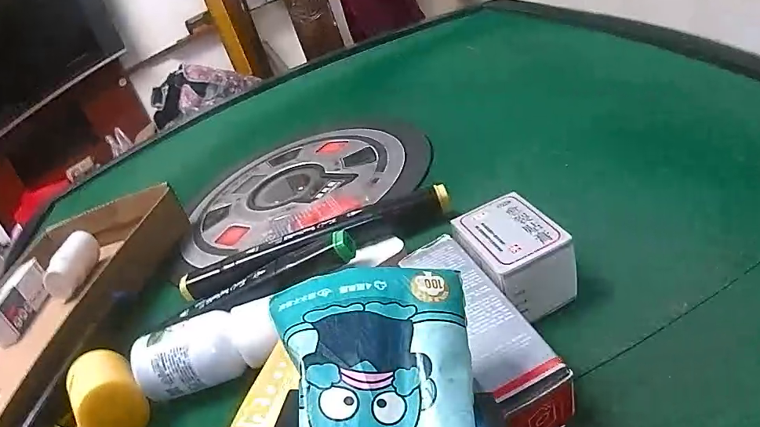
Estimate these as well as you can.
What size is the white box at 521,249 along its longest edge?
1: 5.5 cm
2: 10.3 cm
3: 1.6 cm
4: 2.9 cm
1: 5.5 cm
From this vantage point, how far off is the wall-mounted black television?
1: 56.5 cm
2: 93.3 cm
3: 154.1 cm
3: 154.1 cm
